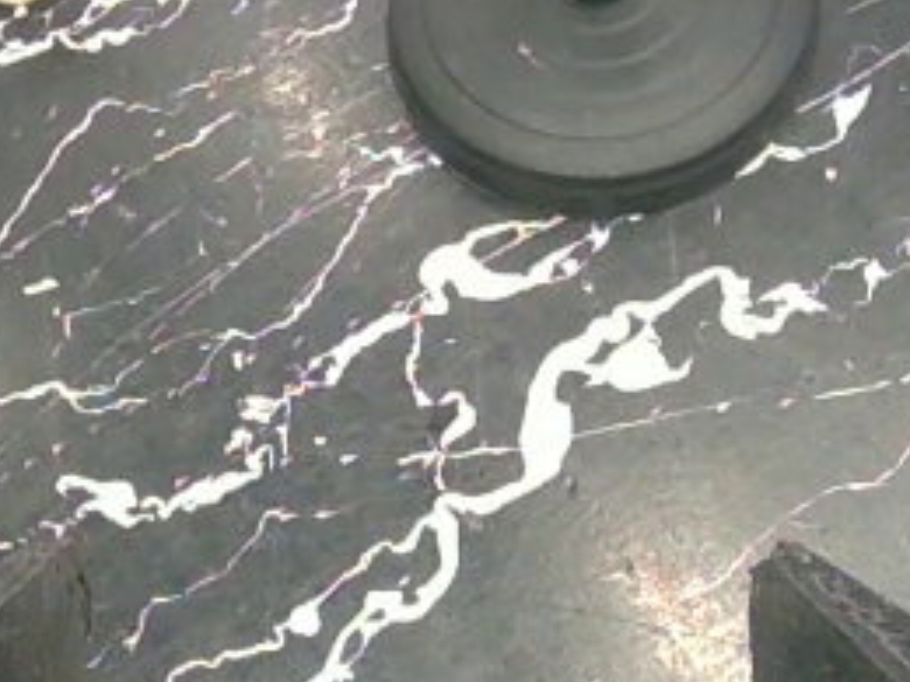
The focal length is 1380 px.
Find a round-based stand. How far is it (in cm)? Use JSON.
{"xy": [575, 106], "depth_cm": 33.2}
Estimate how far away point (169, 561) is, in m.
0.326
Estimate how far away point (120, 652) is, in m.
0.320
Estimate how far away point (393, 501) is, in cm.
32.3
